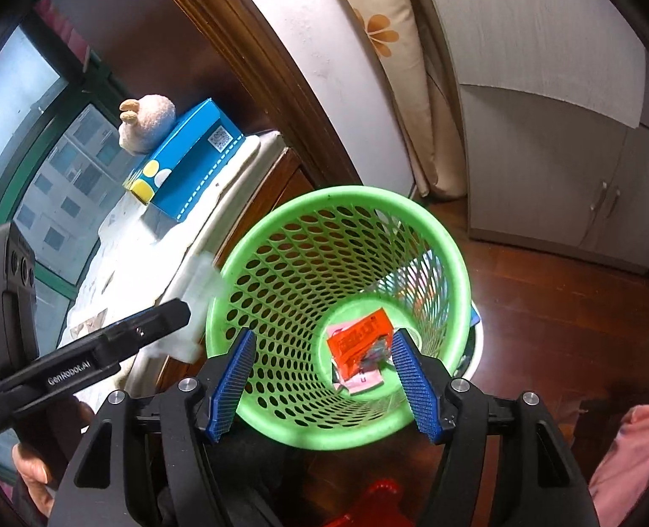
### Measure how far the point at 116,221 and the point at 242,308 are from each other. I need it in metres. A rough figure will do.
0.67

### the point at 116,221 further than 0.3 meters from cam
Yes

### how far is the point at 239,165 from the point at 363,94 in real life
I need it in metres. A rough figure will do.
0.37

